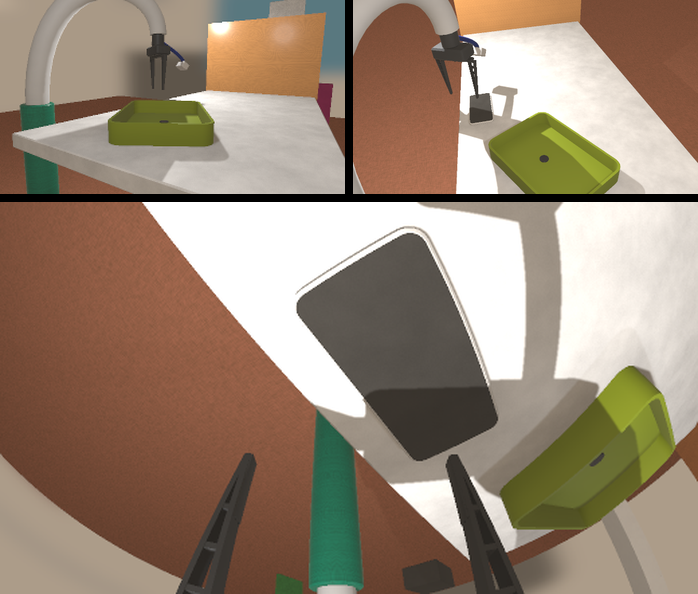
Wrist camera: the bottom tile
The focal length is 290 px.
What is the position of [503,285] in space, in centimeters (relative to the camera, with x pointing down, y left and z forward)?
(-5.7, -8.0, 12.6)

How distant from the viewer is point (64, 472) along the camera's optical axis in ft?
5.05

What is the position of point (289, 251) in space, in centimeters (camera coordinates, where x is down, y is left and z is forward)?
(-6.5, 2.7, 11.4)

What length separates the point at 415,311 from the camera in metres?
0.13

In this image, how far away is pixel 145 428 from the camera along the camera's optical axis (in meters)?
1.19

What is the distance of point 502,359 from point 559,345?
4.5cm

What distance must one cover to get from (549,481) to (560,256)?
7.36 inches

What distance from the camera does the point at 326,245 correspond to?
0.11 meters

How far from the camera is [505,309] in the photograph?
0.440 ft

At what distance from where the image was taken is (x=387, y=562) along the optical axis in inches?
94.82

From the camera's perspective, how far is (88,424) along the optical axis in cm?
117.0

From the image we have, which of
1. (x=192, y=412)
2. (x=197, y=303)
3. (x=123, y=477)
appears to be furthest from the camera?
(x=123, y=477)

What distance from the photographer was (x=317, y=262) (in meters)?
0.12

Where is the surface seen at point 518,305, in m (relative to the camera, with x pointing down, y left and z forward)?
(-0.049, -0.093, 0.133)

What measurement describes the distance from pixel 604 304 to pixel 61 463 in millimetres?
2870

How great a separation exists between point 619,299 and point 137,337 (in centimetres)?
126.1

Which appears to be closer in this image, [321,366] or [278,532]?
[321,366]

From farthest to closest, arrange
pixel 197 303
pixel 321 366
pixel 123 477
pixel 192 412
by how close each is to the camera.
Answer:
pixel 123 477 → pixel 192 412 → pixel 197 303 → pixel 321 366

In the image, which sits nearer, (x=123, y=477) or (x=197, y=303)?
(x=197, y=303)

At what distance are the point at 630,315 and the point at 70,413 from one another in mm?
2089

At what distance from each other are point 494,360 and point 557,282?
2.44 inches

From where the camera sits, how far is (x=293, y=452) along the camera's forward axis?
1.30 m
